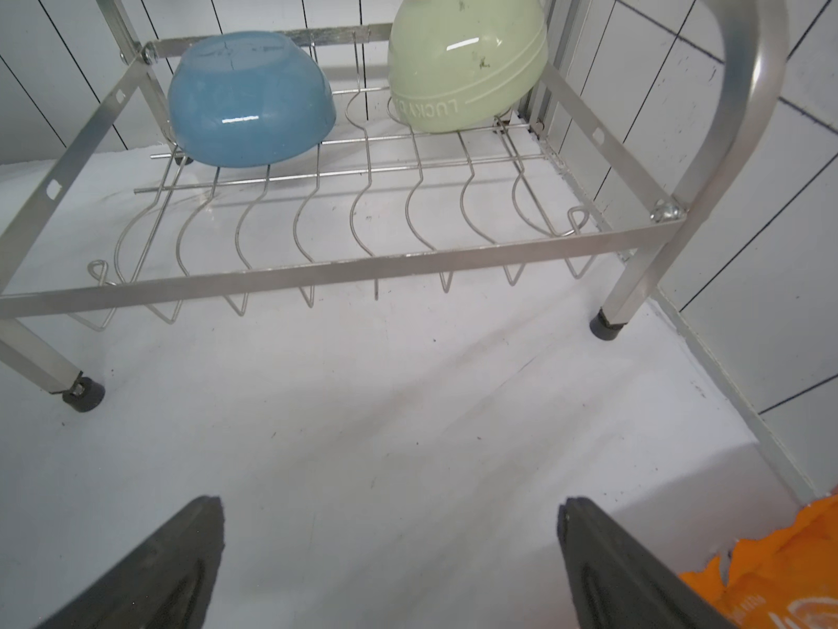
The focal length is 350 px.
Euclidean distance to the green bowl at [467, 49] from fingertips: 0.240 meters.
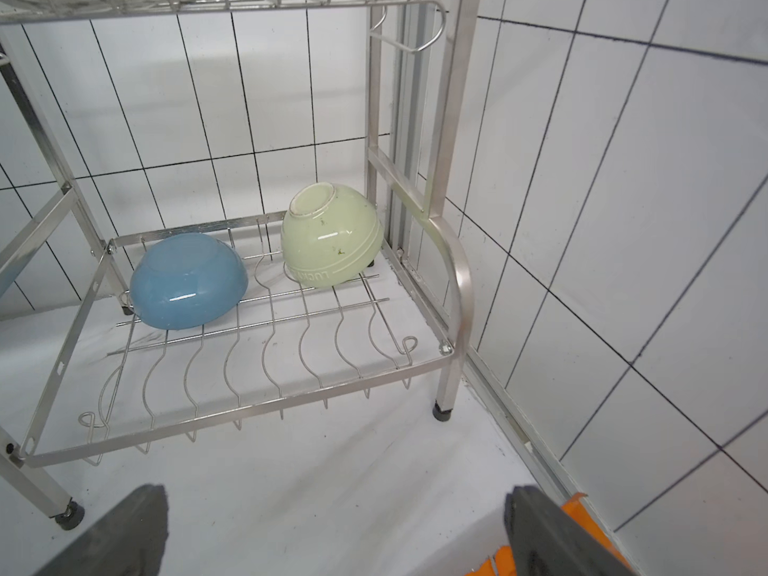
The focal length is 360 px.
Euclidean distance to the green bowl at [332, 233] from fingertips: 0.275 meters.
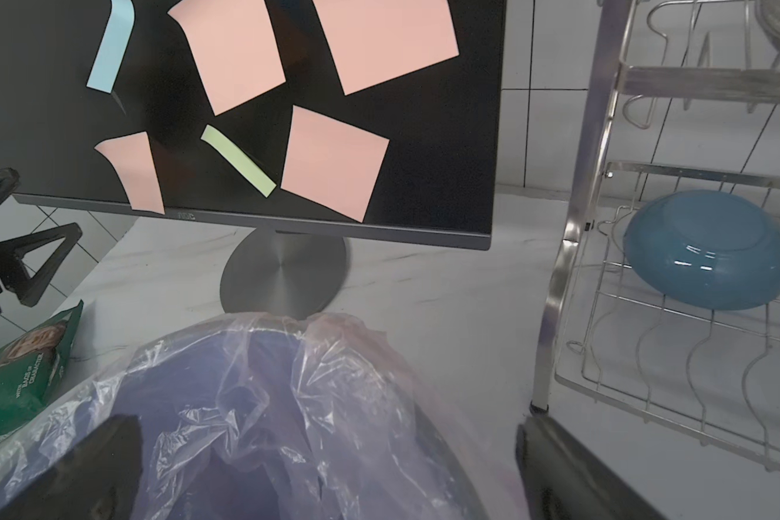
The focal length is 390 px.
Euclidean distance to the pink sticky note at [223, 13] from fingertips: 0.268 meters.
